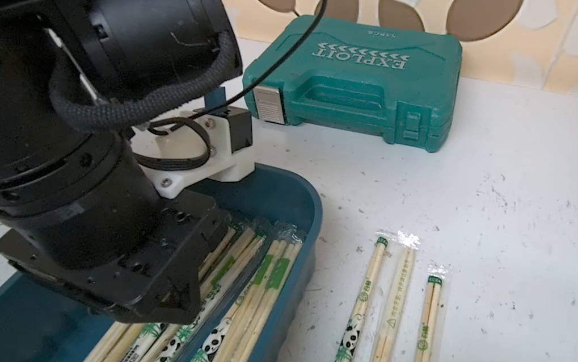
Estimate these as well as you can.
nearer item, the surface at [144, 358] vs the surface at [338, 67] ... The surface at [144, 358]
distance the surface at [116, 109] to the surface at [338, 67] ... 34 cm
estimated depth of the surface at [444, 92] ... 41 cm
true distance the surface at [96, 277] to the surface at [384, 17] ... 52 cm
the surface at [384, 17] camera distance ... 58 cm
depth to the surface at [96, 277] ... 22 cm
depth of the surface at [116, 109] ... 17 cm
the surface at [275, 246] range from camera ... 34 cm
